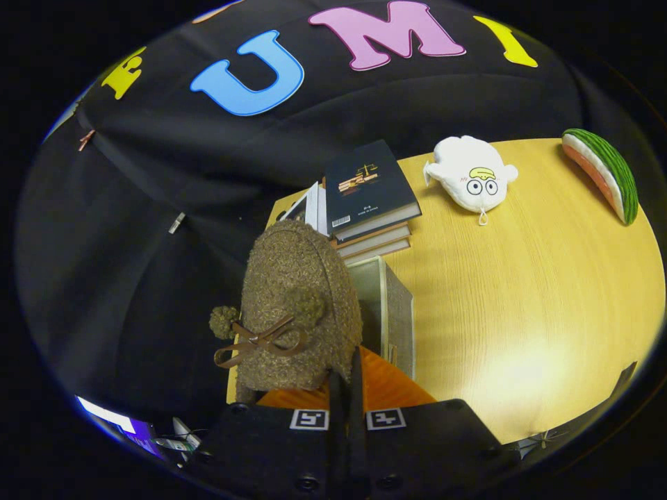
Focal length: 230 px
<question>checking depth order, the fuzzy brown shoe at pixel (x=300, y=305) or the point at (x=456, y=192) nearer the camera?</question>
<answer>the fuzzy brown shoe at pixel (x=300, y=305)</answer>
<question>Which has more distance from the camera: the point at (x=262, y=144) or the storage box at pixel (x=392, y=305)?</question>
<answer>the point at (x=262, y=144)</answer>
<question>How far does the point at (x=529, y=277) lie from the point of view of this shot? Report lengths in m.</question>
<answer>approx. 0.282 meters</answer>
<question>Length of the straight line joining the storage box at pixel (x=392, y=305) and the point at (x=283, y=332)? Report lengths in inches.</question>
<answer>approx. 6.6 inches</answer>
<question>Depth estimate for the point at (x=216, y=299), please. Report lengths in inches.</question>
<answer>approx. 36.5 inches</answer>
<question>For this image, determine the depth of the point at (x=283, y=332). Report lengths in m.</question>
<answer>approx. 0.113 meters</answer>
